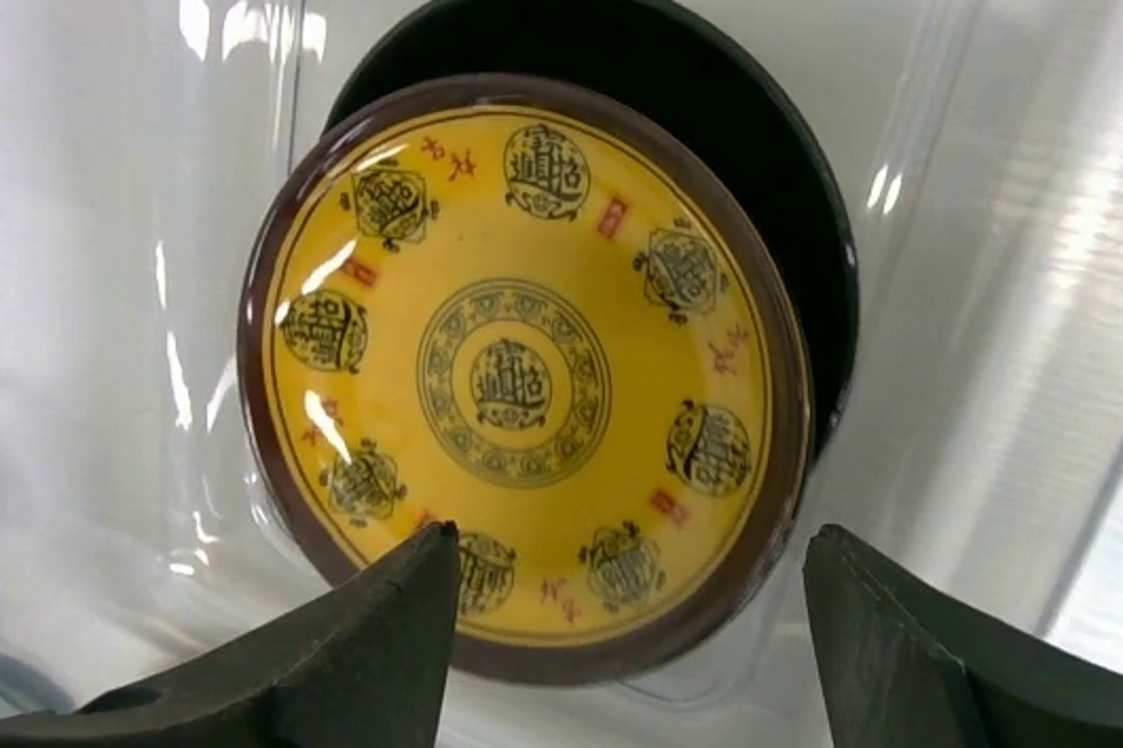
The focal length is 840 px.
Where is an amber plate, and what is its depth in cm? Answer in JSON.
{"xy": [517, 324], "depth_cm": 21.0}
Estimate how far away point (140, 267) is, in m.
0.287
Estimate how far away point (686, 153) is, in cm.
17.7
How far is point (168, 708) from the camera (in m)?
0.070
